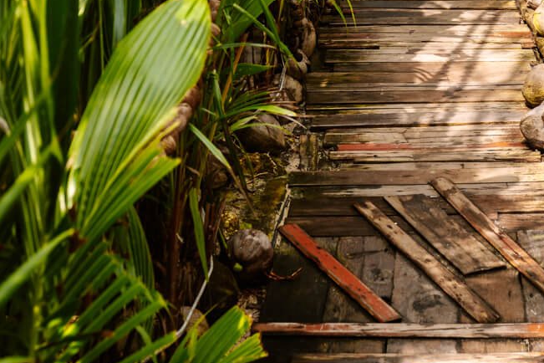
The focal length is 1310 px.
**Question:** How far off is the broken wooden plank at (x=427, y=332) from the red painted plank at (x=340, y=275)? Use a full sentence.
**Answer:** The Euclidean distance from the red painted plank at (x=340, y=275) to the broken wooden plank at (x=427, y=332) measures 0.4 meters.

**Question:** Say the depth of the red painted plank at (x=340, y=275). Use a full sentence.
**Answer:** The red painted plank at (x=340, y=275) is at a depth of 3.8 meters.

